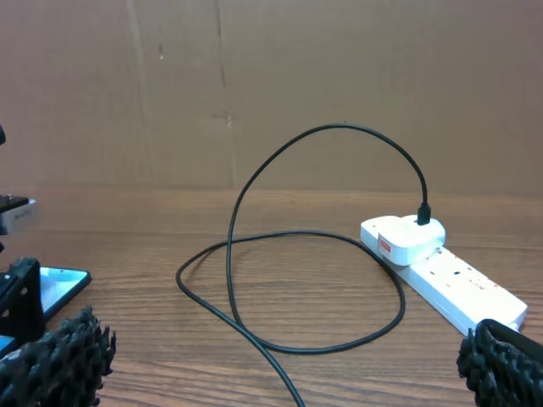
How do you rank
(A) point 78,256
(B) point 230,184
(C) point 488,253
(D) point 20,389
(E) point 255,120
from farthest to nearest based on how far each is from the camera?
(B) point 230,184 > (E) point 255,120 > (A) point 78,256 > (C) point 488,253 > (D) point 20,389

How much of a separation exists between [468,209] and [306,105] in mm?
292

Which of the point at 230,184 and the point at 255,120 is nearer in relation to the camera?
the point at 255,120

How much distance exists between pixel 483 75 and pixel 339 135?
0.732 feet

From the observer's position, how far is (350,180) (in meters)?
0.609

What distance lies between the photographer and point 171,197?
63.3cm

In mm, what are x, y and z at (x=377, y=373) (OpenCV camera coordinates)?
(86, 139, 293)

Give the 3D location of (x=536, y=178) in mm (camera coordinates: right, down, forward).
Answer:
(420, -40, 551)

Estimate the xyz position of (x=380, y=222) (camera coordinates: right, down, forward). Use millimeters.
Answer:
(133, 23, 438)

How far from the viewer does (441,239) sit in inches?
14.75

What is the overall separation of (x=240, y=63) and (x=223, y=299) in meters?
0.360

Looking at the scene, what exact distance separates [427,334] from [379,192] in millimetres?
308

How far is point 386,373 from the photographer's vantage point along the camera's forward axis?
0.292m

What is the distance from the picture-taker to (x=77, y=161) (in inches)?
27.04

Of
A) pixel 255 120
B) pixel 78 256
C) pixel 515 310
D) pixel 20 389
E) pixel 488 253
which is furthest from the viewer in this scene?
pixel 255 120

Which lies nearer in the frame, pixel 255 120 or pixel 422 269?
pixel 422 269

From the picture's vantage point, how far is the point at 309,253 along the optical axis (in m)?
0.454

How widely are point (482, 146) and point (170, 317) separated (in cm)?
50.4

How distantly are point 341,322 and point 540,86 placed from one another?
452 mm

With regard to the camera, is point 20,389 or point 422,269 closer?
point 20,389

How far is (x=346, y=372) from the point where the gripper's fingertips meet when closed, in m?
0.234

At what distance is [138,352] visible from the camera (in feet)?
1.093

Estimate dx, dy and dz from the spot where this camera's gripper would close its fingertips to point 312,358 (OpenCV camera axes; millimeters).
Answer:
(29, 98, 216)

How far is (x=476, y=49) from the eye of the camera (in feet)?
1.621

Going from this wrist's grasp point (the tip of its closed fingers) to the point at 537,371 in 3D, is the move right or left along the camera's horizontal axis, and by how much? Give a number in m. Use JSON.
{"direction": "right", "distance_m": 0.046}

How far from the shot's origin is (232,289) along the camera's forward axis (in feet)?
1.313

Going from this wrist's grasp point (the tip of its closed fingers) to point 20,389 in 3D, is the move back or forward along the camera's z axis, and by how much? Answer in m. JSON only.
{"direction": "back", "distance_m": 0.028}
